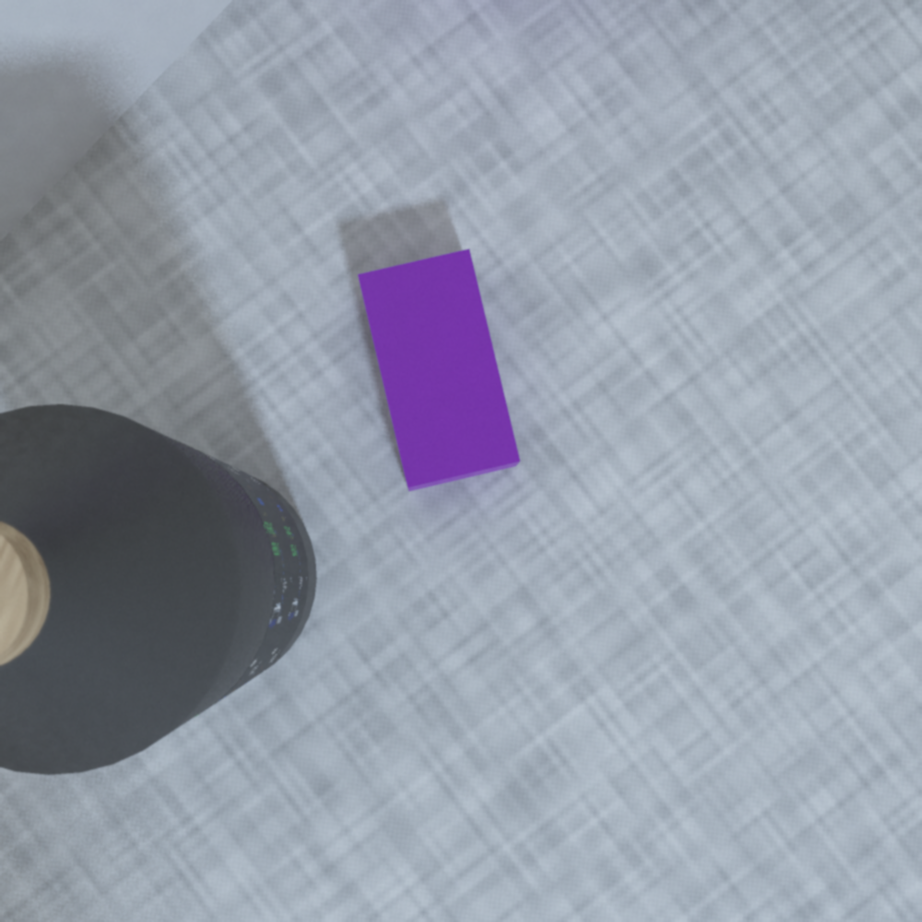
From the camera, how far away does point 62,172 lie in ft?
1.931

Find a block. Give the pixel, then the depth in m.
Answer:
(439, 370), 0.559 m

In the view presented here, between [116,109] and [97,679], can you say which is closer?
[97,679]

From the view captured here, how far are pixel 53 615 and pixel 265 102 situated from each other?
0.351 m

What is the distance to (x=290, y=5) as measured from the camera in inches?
23.56

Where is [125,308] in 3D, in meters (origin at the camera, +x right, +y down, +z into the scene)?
(-0.134, -0.061, 0.589)

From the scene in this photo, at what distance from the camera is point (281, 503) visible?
537 millimetres

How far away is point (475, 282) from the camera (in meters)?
0.561

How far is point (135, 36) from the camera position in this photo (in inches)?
21.60

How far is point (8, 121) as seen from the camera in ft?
1.695

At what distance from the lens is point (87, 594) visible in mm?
303

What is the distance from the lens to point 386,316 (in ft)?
1.837

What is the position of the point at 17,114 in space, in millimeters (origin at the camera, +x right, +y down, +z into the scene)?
(-156, -122, 518)

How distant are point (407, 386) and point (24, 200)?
6.69 inches

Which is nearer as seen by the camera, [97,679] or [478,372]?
[97,679]

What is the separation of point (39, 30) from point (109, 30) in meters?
0.046

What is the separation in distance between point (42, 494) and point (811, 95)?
1.319 ft
